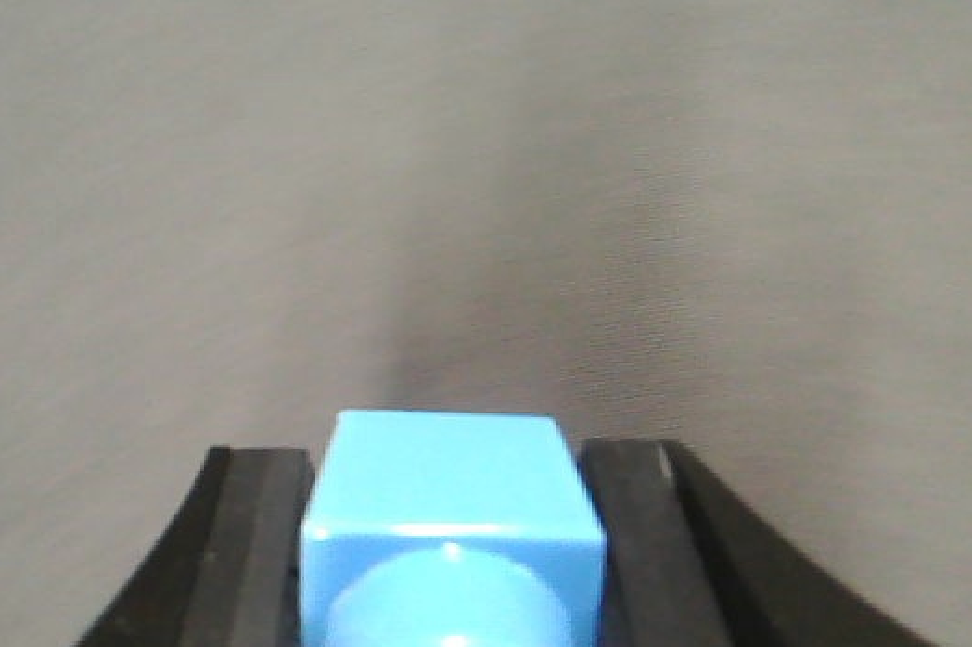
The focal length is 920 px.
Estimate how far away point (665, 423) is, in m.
0.28
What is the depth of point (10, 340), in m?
0.29
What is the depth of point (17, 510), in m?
0.28
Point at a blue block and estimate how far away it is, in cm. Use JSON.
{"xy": [455, 544], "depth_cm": 8.7}
